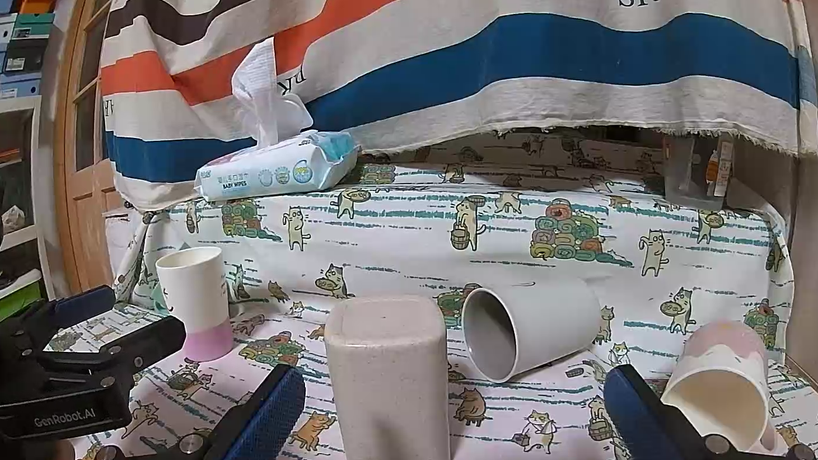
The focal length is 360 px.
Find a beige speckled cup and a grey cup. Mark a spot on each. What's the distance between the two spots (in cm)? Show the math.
Beige speckled cup: at (388, 387), depth ~ 17.0 cm
Grey cup: at (525, 332), depth ~ 26.9 cm
Gap across the image ~ 8.8 cm
Depth gap = 26.9 - 17.0 = 9.9 cm
Distance = sqrt(gap across the image**2 + depth gap**2) = sqrt(8.8**2 + 9.9**2) = 13.2 cm
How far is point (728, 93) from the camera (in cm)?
22.6
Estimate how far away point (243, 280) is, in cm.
41.7
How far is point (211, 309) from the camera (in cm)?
29.4
